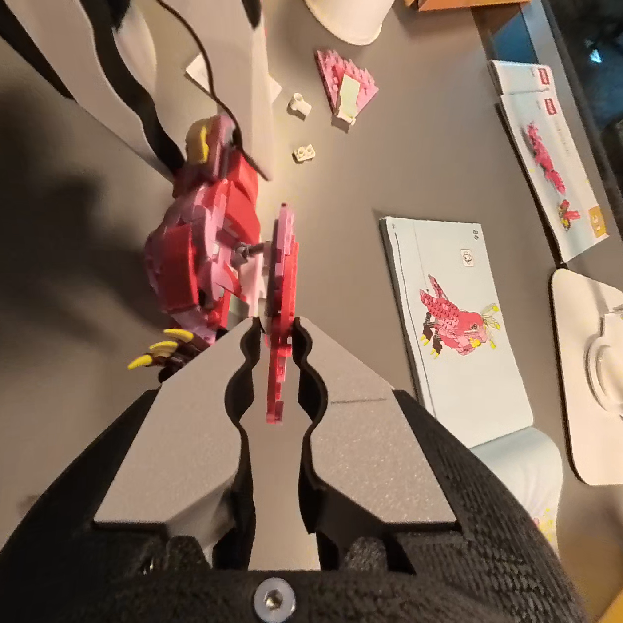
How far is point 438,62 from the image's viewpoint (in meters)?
0.413

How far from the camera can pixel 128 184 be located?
212 millimetres

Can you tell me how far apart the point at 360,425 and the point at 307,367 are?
0.026 meters

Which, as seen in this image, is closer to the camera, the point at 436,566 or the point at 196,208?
the point at 436,566

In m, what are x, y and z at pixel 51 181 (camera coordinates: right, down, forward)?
(-0.142, -0.069, 0.190)

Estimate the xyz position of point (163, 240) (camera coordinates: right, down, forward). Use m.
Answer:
(-0.063, -0.029, 0.149)

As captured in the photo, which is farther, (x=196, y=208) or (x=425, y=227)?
(x=425, y=227)

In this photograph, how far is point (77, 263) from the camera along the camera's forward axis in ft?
0.608

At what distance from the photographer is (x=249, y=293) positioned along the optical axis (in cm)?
17.1

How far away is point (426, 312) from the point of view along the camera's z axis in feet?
1.010

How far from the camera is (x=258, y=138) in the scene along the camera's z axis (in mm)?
163

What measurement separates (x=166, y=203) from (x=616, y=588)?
52.2cm

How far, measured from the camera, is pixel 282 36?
0.308 m

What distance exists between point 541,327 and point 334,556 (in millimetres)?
313

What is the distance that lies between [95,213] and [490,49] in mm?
489

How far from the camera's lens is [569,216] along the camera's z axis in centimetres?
46.7
